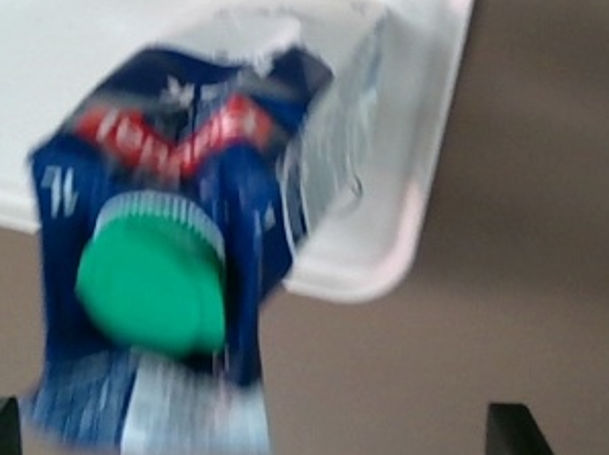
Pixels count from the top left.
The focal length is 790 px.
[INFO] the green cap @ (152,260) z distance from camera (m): 0.172
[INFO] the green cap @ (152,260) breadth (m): 0.033
